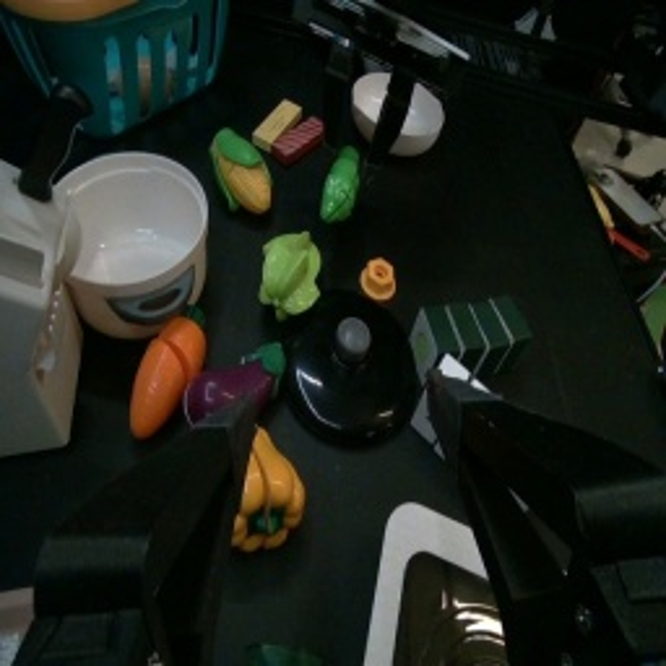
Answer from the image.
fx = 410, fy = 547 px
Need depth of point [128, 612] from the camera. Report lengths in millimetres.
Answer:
Approximately 69 mm.
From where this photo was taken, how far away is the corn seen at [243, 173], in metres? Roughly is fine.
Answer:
Approximately 0.40 m.
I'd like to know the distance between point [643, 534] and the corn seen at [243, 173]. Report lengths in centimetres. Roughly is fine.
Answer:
Approximately 38 cm.
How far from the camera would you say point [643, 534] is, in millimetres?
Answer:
Approximately 72 mm.
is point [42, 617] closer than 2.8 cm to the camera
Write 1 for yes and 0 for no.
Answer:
0
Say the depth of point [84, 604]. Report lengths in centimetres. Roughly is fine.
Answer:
Approximately 7 cm.
